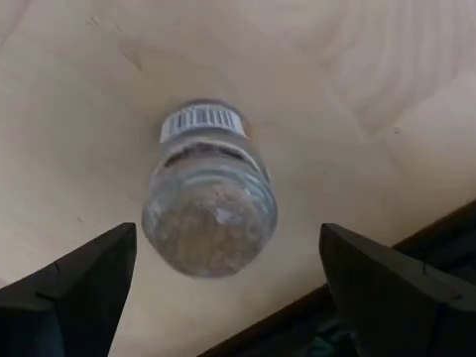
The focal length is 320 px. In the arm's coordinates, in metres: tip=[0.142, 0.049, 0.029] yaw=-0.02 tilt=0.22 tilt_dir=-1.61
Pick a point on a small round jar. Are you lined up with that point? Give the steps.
Small round jar: pixel (209, 202)
Spot straight below the gripper: (222, 175)
Gap right in the image ≈ -0.008 m
Gap up in the image ≈ 0.026 m (measured parallel to the ground, though from here the point appears below the landing spot)
Image right, in the arm's axes = (cos(yaw), sin(yaw)) = (cos(-0.02), sin(-0.02)) = (1.000, -0.020)
Image up, in the arm's axes = (-sin(yaw), cos(yaw)) = (0.020, 1.000)
Move = gap right × image right + gap up × image up = -0.008 × (1.000, -0.020) + 0.026 × (0.020, 1.000) = (-0.007, 0.026) m
New position = tip + move = (0.142, 0.049) + (-0.007, 0.026) = (0.135, 0.075) m
Length of the move = √((-0.007)² + 0.026²) = 0.027 m
Lined up (within 0.02 m)? 0.027 ≥ 0.02, so no
